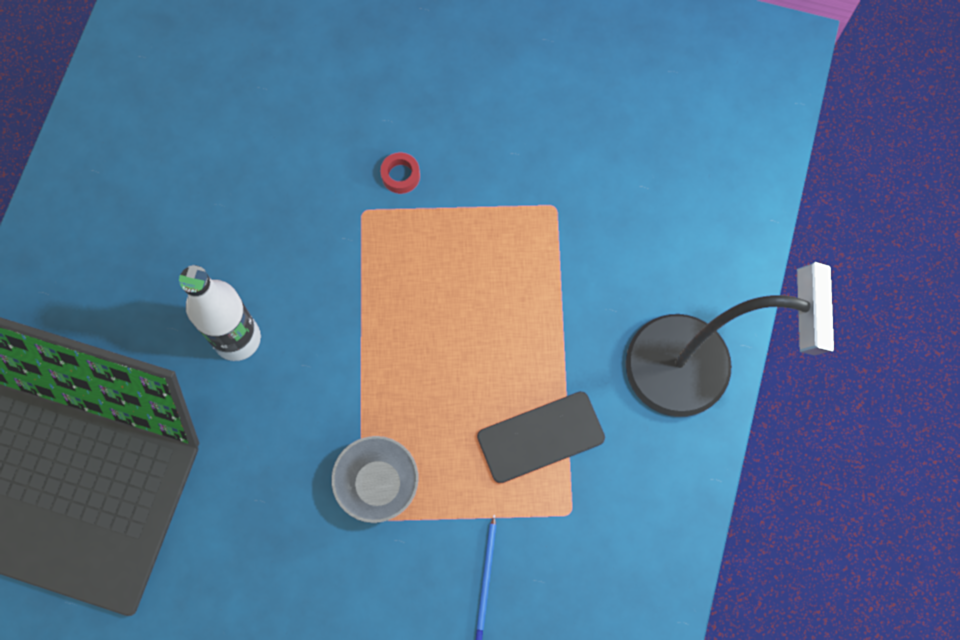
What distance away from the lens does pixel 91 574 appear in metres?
1.361

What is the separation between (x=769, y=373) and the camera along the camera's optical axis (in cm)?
221.1

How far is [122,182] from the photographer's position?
1.516m

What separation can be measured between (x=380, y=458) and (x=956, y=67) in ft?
5.367

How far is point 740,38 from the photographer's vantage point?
62.16 inches

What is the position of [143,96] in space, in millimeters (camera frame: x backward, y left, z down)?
(-1551, 449, -298)

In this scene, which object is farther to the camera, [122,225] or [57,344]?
[122,225]

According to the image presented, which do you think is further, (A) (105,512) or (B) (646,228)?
(B) (646,228)

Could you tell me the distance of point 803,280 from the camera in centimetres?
120.2

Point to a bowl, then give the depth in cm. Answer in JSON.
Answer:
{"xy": [375, 479], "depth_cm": 140.2}

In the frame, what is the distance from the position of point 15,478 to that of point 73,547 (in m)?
0.112

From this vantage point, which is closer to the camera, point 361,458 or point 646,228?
point 361,458

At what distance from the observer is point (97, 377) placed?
130.1 centimetres

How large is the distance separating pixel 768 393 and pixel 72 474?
4.307 ft

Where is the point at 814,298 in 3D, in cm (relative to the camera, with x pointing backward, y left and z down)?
(-118.5, -34.1, -2.2)

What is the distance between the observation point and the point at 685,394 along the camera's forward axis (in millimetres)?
1419

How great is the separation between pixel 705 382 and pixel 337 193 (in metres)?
0.528

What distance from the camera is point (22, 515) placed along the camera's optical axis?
1381 millimetres
